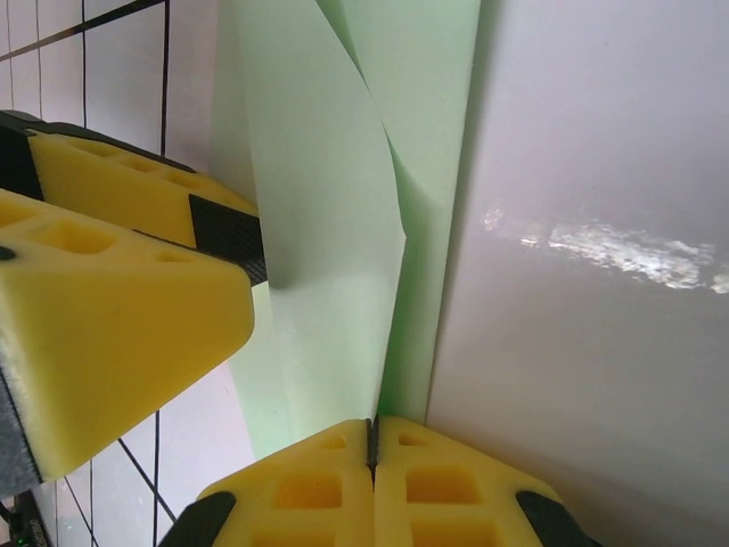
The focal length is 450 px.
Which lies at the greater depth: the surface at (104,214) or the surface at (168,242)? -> surface at (104,214)
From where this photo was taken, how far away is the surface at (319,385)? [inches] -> 4.2
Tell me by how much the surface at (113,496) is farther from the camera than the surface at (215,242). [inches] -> 5.3
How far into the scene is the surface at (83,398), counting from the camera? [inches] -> 2.6
